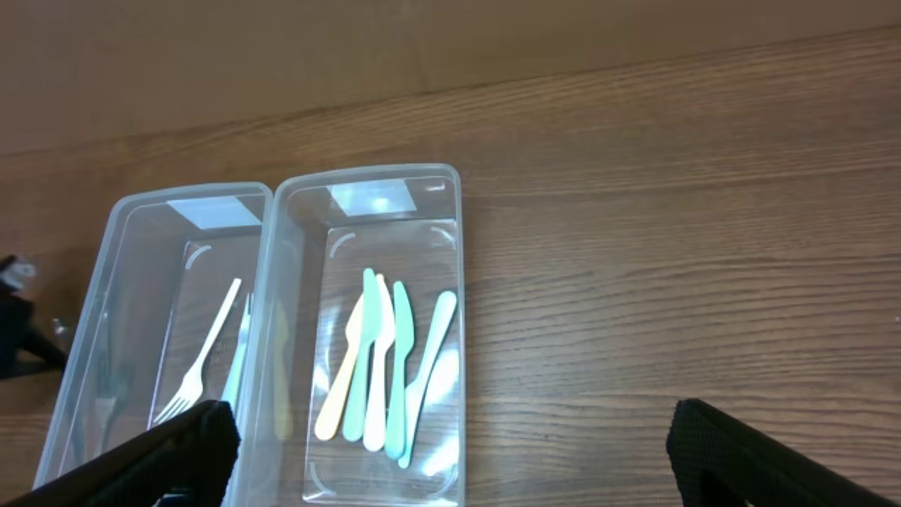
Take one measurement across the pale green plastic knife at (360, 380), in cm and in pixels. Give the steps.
Physical span ≈ 16.8 cm
Opposite edges: (352, 441), (375, 275)
Span in pixels = √((375 − 352)² + (441 − 275)²) = 168 px
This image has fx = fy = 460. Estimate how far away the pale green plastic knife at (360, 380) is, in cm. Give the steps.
Distance = focal length × physical span ÷ span in pixels = 460 × 16.8 ÷ 168 = 46.0 cm
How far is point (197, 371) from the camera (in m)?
0.502
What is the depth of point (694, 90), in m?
0.529
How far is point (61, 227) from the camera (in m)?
0.615
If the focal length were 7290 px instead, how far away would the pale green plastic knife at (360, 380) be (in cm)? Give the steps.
Distance = focal length × physical span ÷ span in pixels = 7290 × 16.8 ÷ 168 = 729.0 cm
